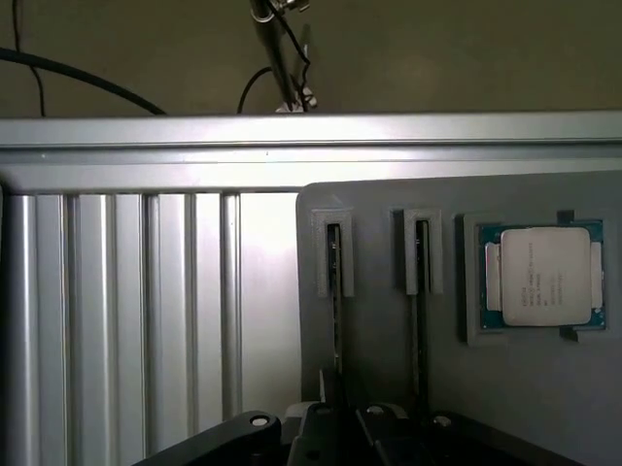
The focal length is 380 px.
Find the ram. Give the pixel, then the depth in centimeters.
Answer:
(333, 292), 16.3 centimeters

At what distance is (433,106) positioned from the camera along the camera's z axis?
102.6 centimetres

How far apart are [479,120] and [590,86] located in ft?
3.695

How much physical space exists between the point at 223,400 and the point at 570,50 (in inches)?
49.68

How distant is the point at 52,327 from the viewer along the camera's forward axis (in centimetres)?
18.7

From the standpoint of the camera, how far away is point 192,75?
3.407 feet

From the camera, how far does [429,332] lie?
0.174 meters

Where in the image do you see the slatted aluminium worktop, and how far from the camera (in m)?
(118, 311), 0.188 m

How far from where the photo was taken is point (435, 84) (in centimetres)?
102.8

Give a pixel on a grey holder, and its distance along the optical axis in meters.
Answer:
(516, 388), 0.174 meters

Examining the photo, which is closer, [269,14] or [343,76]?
[269,14]

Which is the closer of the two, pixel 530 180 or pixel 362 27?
pixel 530 180

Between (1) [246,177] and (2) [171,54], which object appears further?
(2) [171,54]

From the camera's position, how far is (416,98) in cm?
102.7

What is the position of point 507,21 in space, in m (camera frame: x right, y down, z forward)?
(0.537, -0.587, 1.027)

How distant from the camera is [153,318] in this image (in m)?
0.188

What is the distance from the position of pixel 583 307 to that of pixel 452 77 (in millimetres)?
1020

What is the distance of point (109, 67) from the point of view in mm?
1048

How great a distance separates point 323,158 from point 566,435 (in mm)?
171

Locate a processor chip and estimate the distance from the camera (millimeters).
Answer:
[544,278], 160 millimeters

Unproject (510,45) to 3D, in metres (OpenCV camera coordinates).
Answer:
(0.544, -0.522, 1.026)
